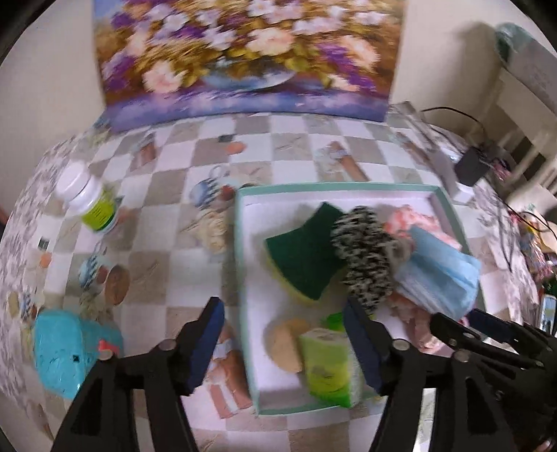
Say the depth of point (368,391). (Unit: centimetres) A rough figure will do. 15 centimetres.
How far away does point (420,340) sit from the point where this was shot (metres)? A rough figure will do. 0.18 metres.
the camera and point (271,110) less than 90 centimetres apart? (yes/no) Yes.
